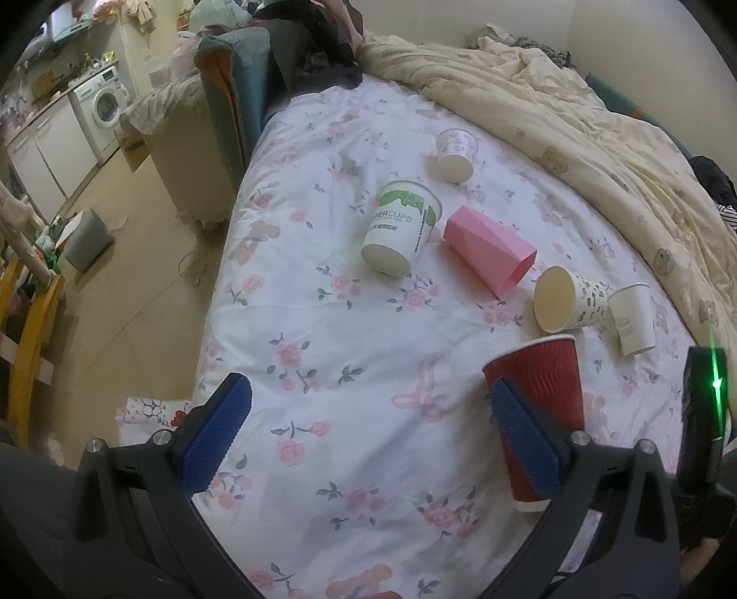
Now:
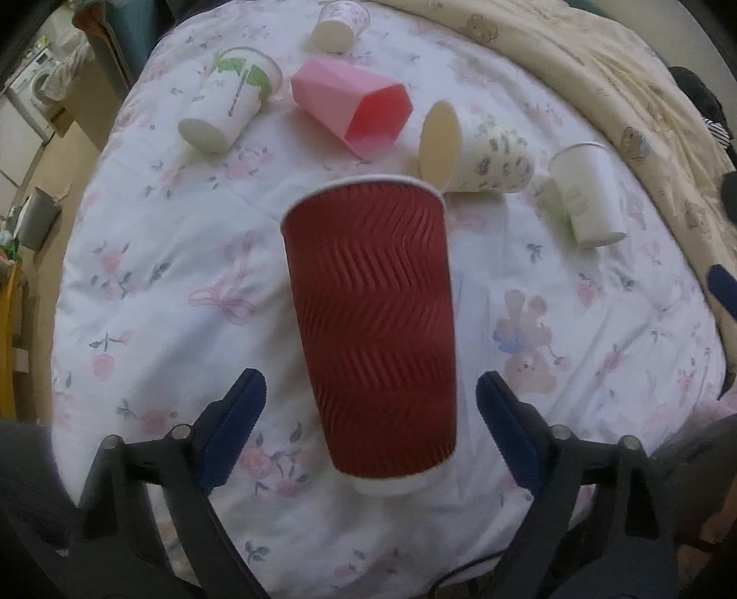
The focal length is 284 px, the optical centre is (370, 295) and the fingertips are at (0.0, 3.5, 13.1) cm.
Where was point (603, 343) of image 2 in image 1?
[637, 421]
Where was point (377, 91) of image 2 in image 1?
[526, 257]
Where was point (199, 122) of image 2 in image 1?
[392, 252]
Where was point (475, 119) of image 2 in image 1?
[580, 284]
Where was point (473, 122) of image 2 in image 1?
[579, 285]
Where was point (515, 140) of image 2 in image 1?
[598, 294]
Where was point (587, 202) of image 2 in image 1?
[632, 328]
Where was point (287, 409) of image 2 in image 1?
[467, 478]
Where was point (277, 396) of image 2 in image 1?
[462, 471]
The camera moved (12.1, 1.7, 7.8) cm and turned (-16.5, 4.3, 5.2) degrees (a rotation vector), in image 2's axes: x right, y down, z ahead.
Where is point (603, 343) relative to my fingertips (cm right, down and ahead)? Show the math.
Same point in image 1: (637, 421)
Lens distortion: too large to triangulate
Depth by eye ≈ 17.4 cm
Right of the camera ≈ 19.3 cm
Down from the camera ≈ 3.9 cm
From the fingertips = (right, down, depth) − fingertips = (19.3, 3.9, 17.4) − (0.0, 3.5, 13.1) = (19.3, 0.4, 4.3) cm
Between the fingers? no
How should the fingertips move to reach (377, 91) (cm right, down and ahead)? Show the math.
Same point in image 1: (526, 257)
Lens distortion: too large to triangulate
Depth by eye ≈ 15.2 cm
Right of the camera ≈ 0.5 cm
Down from the camera ≈ -13.5 cm
From the fingertips = (right, down, depth) − fingertips = (0.5, -13.5, 15.2) − (0.0, 3.5, 13.1) = (0.5, -17.0, 2.1) cm
Between the fingers? no
